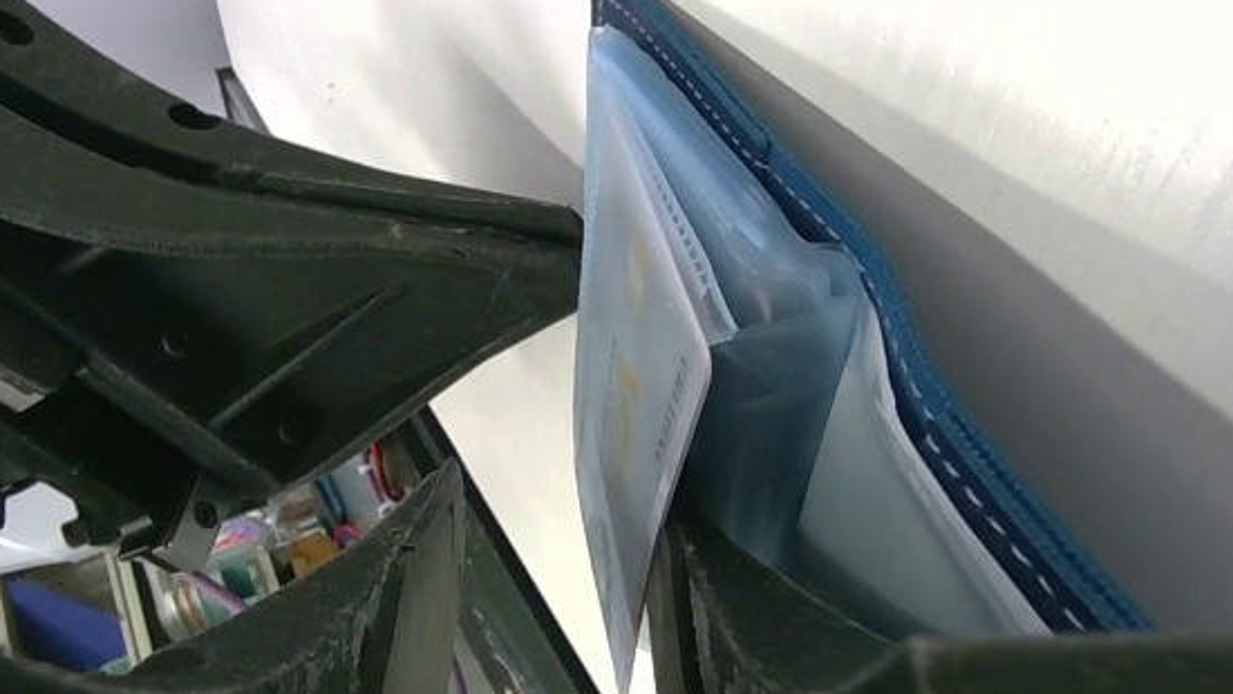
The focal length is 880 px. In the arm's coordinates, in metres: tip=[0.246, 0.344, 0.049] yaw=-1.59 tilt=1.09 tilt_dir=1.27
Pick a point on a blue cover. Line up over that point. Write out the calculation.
Blue cover: pixel (1070, 592)
Going straight down, the gripper lands at: (593, 472)
Error right in the image: about 0.073 m
Error up in the image: about 0.037 m (as if seen from straight overhead; perspective puts the point's pixel below the landing spot)
Image right, in the arm's axes = (cos(yaw), sin(yaw)) = (cos(-1.59), sin(-1.59)) = (-0.019, -1.000)
Image up, in the arm's axes = (-sin(yaw), cos(yaw)) = (1.000, -0.019)
Move = error right * image right + error up * image up = 0.073 * (-0.019, -1.000) + 0.037 * (1.000, -0.019) = (0.036, -0.074) m
Target = tip + move = (0.246, 0.344) + (0.036, -0.074) = (0.282, 0.270) m
Distance to move = sqrt(0.036^2 + (-0.074)^2) = 0.082 m
Lined up before moving (within 0.02 m)? 0.082 >= 0.02, so no
